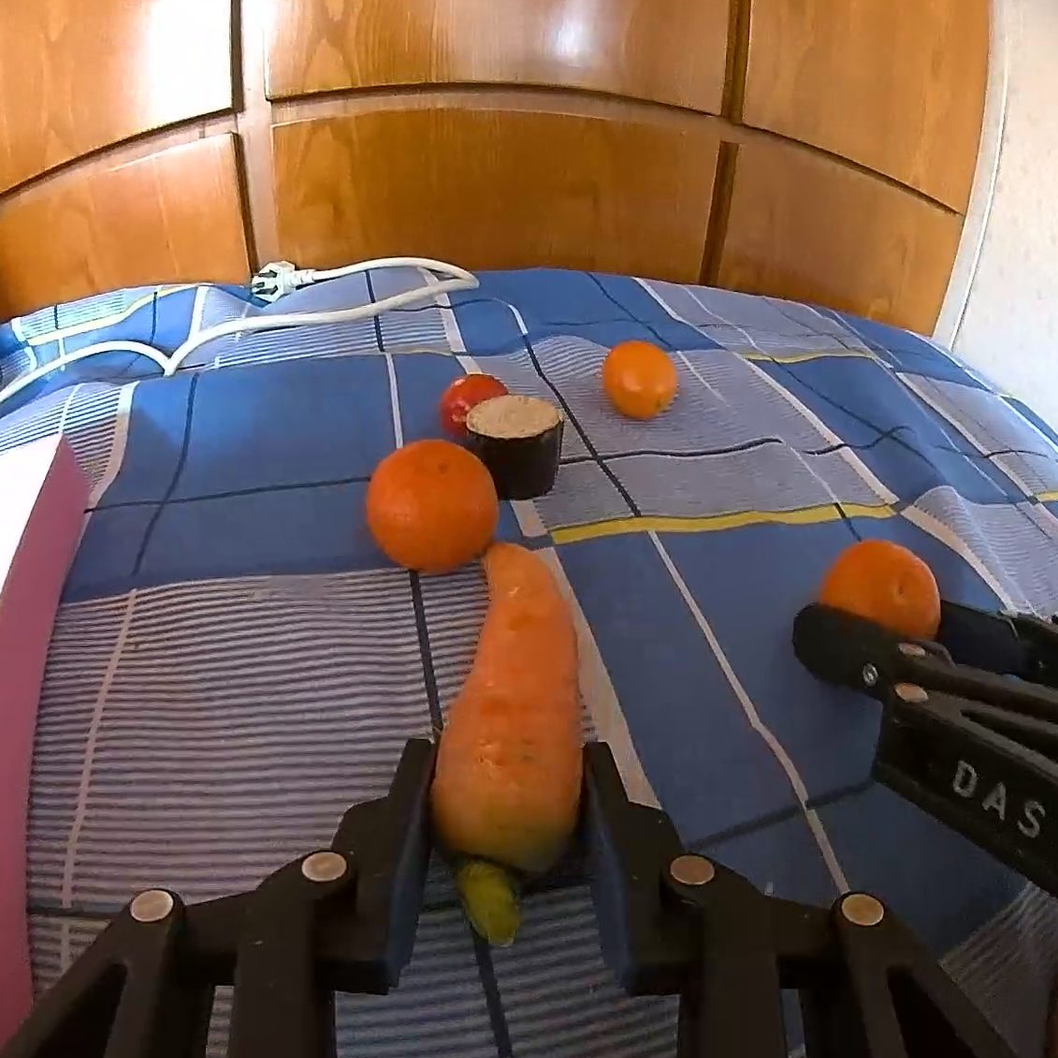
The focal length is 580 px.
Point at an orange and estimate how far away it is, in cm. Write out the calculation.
Position in the image: (433, 502)
Edges: (423, 440), (439, 570)
Span in the image = √((439 - 423)² + (570 - 440)²) = 131 px
True span ≈ 3.9 cm
Distance from the camera = focal length · true span / span in the image = 580 · 3.9 / 131 = 17.3 cm
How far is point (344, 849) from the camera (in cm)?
8.2
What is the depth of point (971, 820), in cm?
6.6
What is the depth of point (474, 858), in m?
0.094
